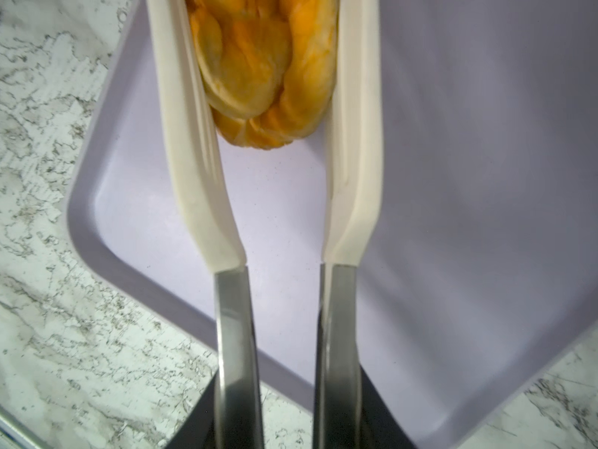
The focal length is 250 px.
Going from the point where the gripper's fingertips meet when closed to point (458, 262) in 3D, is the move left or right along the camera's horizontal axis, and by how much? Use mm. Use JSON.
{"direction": "right", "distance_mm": 91}

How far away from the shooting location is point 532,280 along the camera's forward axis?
0.141 metres

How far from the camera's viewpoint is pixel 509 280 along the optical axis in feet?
0.464

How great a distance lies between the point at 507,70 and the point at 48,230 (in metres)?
0.269

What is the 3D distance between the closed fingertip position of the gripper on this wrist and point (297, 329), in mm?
65

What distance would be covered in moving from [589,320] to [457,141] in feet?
0.378

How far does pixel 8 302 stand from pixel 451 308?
0.295 metres

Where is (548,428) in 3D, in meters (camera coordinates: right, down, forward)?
(0.160, 0.122, 0.170)

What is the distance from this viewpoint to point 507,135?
0.401 feet

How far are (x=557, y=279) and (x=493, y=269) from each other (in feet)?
0.109

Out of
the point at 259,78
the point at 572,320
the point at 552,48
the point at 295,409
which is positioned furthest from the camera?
the point at 295,409

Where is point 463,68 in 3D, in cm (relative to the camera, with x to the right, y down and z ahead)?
(7.6, -6.8, 11.6)

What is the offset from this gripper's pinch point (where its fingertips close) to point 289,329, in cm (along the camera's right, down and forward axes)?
(-0.3, 1.4, 6.4)

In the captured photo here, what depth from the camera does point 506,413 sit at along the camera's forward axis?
16.9 centimetres

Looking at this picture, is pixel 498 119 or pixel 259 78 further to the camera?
pixel 498 119

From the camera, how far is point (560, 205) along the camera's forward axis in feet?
0.425

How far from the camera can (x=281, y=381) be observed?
16.4cm

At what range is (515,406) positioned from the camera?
168 mm

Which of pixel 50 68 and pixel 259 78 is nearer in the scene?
pixel 259 78

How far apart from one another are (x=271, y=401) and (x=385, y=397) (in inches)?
3.05

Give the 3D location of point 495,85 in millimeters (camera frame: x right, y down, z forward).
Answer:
(91, -61, 117)

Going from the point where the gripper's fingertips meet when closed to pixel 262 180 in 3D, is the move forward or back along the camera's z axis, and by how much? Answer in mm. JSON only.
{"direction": "forward", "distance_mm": 40}

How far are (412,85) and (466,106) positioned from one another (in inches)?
1.09

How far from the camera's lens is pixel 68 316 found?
0.173m

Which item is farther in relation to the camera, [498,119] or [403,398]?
[403,398]

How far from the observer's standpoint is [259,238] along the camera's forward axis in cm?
14.5

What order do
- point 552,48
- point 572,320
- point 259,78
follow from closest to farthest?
point 259,78
point 552,48
point 572,320
